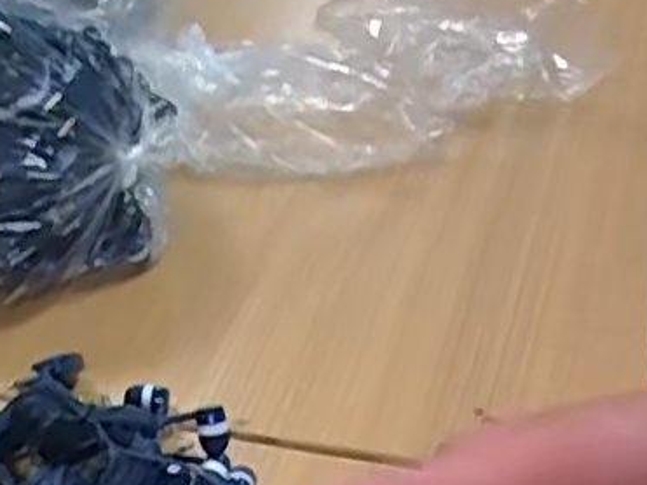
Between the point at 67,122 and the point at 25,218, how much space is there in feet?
0.158

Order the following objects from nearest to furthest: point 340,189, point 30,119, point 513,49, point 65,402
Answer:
1. point 65,402
2. point 30,119
3. point 340,189
4. point 513,49

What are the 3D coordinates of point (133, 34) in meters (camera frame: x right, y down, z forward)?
(-0.109, -0.120, 0.620)

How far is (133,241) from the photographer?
0.531 meters

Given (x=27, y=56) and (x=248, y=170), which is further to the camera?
(x=248, y=170)

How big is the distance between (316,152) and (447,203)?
0.080 meters

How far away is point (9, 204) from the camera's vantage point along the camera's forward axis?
0.495m

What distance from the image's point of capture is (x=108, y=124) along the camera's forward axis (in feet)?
1.677

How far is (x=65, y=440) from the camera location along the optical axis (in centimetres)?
42.1

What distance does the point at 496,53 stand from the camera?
0.658 meters

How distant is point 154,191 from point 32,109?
7.5 centimetres

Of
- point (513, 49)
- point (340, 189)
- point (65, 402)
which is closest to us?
point (65, 402)

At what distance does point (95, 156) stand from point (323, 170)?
0.504 feet

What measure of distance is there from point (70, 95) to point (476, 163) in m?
0.236

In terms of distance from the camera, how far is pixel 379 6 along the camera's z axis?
68.9 cm

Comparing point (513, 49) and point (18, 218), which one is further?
point (513, 49)

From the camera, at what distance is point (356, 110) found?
636 mm

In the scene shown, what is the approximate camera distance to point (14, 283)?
507mm

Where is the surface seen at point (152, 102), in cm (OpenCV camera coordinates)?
(-8.7, -7.1, 54.9)

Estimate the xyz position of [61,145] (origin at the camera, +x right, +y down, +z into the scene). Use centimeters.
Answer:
(-12.1, -4.5, 49.8)

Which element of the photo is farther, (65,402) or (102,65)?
(102,65)

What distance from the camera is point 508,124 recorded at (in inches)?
25.53

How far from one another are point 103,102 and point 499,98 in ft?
0.818
